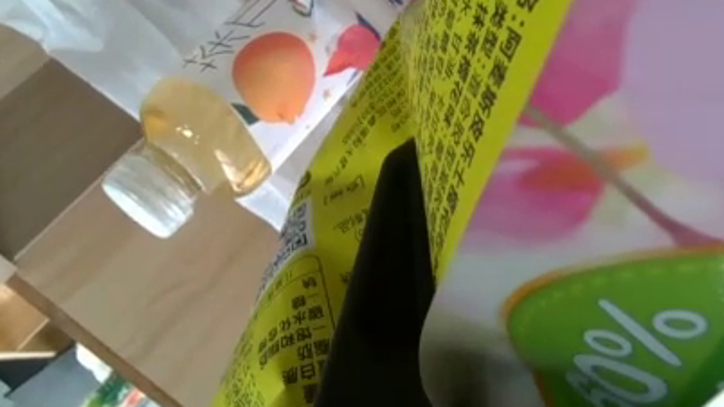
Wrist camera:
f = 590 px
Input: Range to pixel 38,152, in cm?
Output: 69.5 cm
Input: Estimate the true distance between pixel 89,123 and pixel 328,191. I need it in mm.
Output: 681 mm
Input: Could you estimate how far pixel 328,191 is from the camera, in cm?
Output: 12.5 cm
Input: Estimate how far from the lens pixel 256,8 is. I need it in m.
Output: 0.297 m
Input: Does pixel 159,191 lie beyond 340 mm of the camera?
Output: No
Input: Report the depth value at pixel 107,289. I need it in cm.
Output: 70.7 cm
